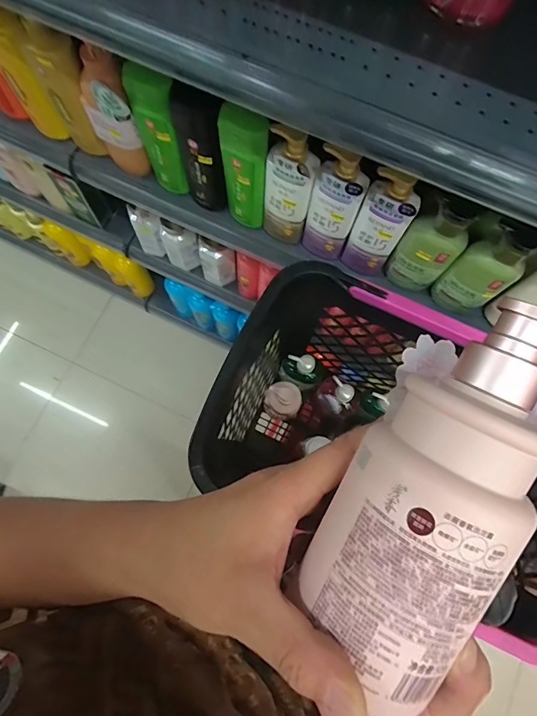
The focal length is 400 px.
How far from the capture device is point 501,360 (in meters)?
0.17

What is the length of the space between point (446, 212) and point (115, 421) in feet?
4.91

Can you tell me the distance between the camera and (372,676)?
0.545 ft

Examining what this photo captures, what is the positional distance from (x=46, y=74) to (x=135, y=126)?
0.13 metres

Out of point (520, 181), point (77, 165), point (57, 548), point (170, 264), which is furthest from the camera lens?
point (170, 264)

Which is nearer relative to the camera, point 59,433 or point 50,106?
point 50,106

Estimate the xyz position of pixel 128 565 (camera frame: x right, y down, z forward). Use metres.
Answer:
(-0.077, 0.114, 0.219)

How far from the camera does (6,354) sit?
2491 millimetres

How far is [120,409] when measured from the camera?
1.65 meters

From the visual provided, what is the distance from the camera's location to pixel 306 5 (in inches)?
18.44

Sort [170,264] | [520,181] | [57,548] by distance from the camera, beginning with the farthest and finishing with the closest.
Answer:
[170,264], [520,181], [57,548]

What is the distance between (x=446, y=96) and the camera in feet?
1.30

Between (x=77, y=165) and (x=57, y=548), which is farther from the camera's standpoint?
(x=77, y=165)

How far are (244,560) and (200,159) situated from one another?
58.4 cm

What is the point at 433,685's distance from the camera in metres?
0.17

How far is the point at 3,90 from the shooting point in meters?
0.68

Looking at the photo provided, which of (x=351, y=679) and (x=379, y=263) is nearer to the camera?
(x=351, y=679)

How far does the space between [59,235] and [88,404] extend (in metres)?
0.67

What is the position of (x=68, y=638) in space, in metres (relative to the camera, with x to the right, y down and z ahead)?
(-0.123, 0.172, 0.245)

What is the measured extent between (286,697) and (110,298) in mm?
1448

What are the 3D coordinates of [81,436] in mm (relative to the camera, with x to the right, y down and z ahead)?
(-765, 319, 1629)

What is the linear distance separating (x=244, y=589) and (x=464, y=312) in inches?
25.79

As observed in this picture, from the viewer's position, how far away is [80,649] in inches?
9.59
